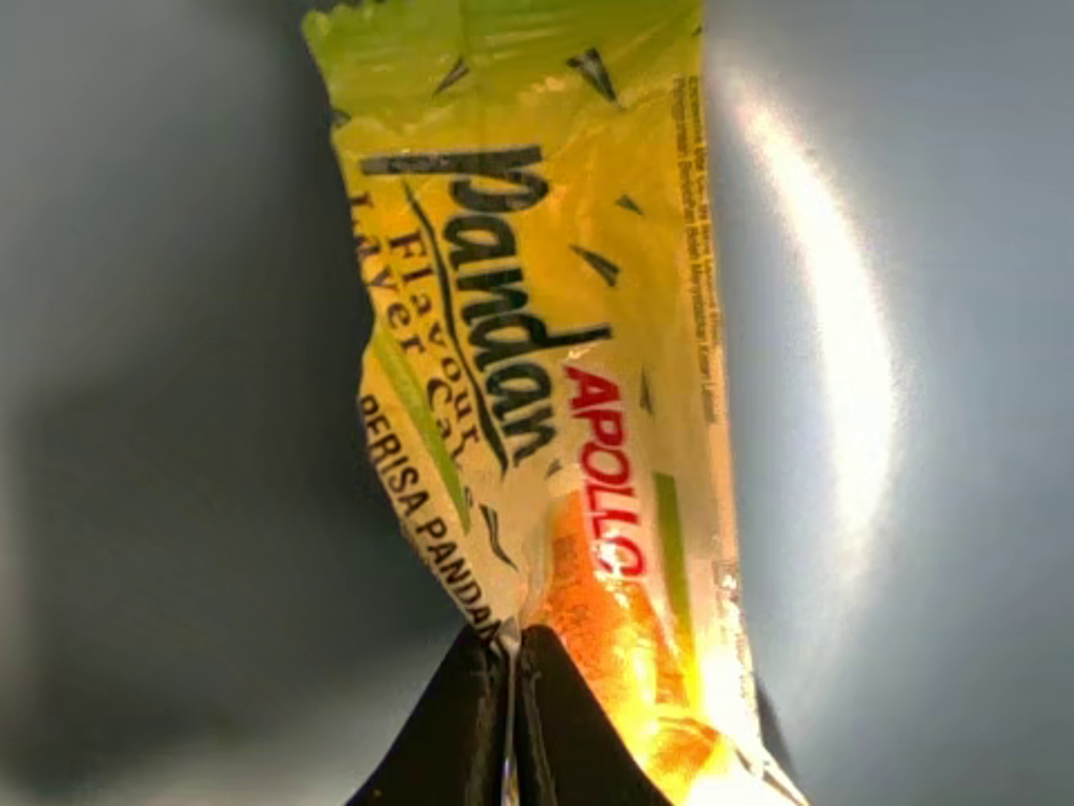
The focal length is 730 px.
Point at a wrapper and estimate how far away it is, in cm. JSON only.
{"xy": [522, 148], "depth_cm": 9.0}
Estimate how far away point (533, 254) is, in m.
0.091
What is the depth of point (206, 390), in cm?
9.1
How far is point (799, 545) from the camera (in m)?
0.120
